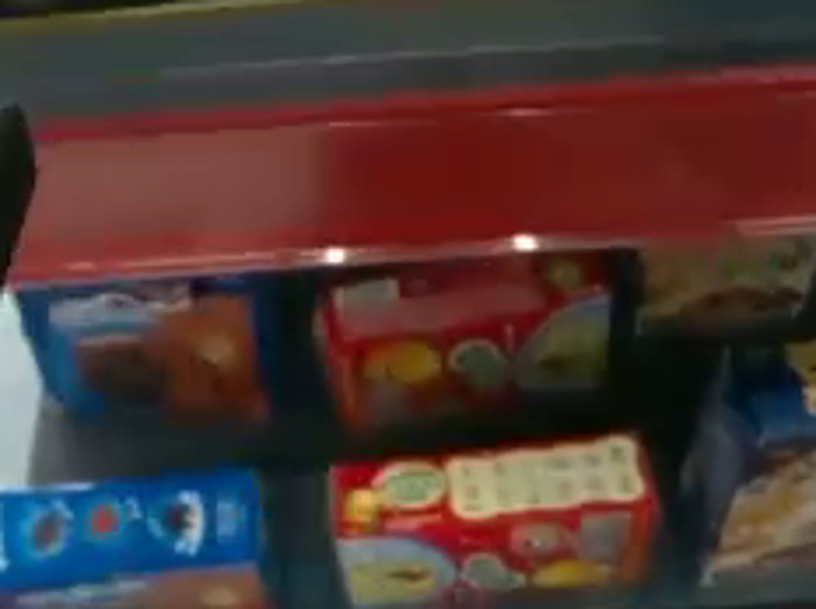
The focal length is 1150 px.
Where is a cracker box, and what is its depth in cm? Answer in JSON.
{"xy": [474, 526], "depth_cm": 46.7}
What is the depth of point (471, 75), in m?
0.194
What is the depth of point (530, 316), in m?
0.487
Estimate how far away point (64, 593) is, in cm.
45.4
